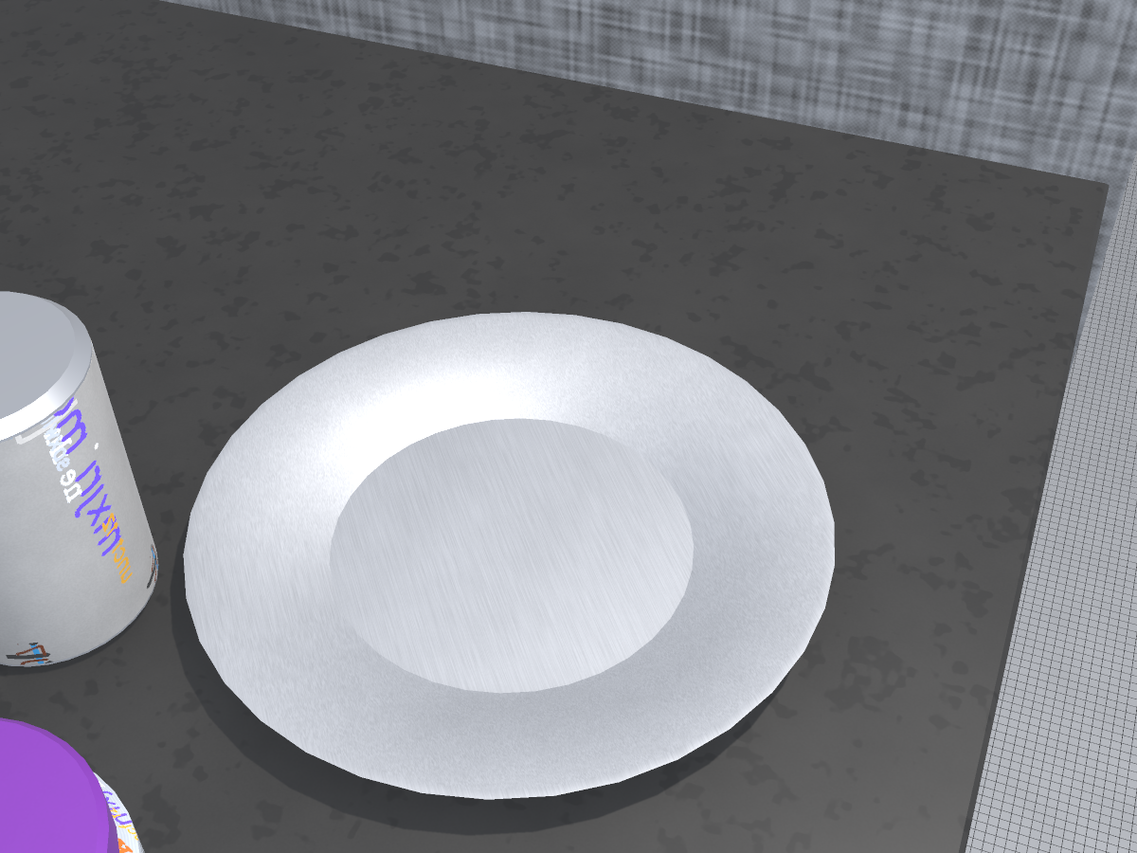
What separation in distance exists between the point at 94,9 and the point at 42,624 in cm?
47.1

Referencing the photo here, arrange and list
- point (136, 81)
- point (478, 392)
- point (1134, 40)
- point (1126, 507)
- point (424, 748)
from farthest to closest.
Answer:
1. point (1126, 507)
2. point (136, 81)
3. point (1134, 40)
4. point (478, 392)
5. point (424, 748)

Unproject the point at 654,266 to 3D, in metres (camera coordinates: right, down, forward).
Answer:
(0.038, -0.071, 0.659)

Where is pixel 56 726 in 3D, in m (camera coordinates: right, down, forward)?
(-0.169, 0.099, 0.485)

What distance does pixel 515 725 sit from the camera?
1.547ft

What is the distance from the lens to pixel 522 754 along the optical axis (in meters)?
0.459

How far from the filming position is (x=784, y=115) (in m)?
0.806

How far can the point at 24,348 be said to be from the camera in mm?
454

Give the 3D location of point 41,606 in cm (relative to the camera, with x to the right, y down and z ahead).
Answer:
(-17.1, 5.8, 47.9)

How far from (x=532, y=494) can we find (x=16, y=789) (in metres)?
0.243

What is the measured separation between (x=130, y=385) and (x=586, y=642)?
23.1cm

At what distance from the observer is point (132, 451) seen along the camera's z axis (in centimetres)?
57.8

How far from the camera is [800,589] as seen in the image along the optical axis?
0.503m

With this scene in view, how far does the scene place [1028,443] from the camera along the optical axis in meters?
0.576

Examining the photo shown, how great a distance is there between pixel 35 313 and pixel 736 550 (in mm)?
249

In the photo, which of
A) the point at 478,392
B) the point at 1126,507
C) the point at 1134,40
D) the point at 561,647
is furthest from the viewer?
the point at 1126,507

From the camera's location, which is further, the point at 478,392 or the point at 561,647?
the point at 478,392

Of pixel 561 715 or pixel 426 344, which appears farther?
pixel 426 344

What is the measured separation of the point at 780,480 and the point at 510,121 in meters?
0.289

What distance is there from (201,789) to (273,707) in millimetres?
34

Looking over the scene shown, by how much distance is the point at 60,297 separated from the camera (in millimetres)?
648

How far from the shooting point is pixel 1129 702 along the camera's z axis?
1344 mm

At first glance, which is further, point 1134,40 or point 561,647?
point 1134,40
